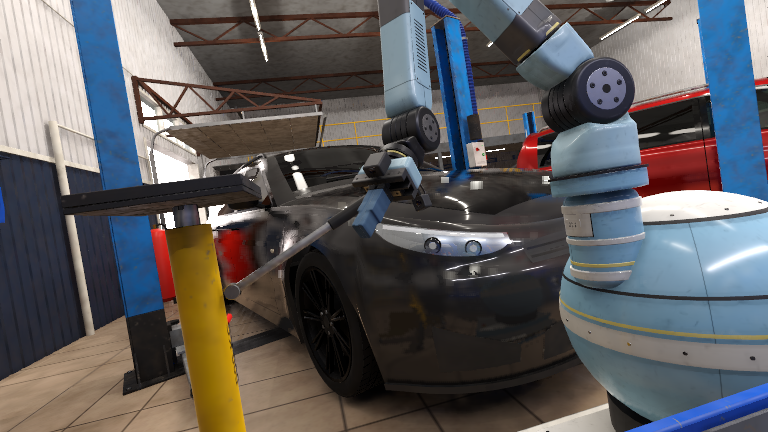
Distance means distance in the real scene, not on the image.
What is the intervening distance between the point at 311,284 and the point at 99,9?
6.957 ft

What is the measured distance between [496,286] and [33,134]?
4.480 metres

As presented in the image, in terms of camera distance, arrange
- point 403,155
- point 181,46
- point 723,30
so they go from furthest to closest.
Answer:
1. point 181,46
2. point 723,30
3. point 403,155

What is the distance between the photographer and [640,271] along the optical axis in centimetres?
69.3

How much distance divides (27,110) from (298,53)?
349.09 inches

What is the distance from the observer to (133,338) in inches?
85.04

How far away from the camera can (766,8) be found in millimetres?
9371

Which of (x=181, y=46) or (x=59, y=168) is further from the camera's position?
(x=181, y=46)

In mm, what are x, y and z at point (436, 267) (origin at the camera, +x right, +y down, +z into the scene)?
(184, 181, 1260)

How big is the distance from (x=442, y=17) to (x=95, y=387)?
466.0 cm

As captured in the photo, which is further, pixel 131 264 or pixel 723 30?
pixel 723 30

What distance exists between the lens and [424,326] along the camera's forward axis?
4.099ft

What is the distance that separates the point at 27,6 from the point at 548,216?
5.254 m

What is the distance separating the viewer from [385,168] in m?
0.546

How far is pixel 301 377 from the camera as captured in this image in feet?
6.340

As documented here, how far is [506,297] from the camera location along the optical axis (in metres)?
1.219

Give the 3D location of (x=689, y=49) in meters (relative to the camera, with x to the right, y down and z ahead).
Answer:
(9.584, -5.224, 11.270)

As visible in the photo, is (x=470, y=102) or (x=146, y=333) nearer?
(x=146, y=333)

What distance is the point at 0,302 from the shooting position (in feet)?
9.141

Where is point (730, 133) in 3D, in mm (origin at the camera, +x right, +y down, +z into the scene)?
(2716, -647, 2816)

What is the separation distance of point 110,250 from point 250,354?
3.234 meters

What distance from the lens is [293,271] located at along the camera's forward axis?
294.2 centimetres

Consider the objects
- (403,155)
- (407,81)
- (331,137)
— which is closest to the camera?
(403,155)
